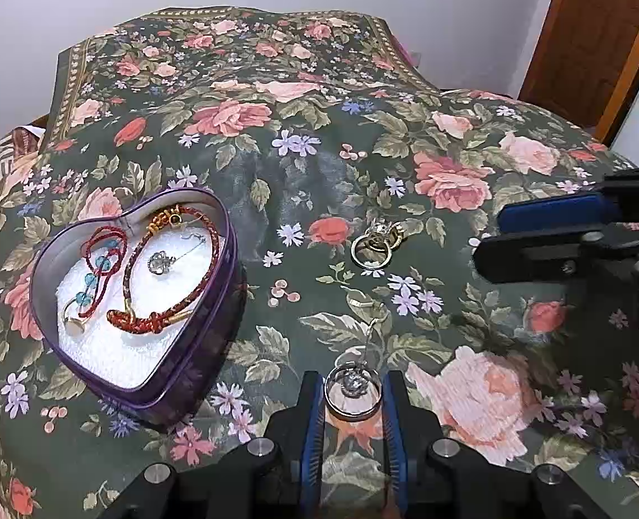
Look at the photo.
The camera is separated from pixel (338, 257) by 177 mm.
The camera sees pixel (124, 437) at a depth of 105 mm.
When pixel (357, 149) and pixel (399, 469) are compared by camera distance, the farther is pixel (357, 149).
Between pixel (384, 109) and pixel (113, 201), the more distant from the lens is pixel (384, 109).
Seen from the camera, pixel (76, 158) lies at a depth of 217 mm.
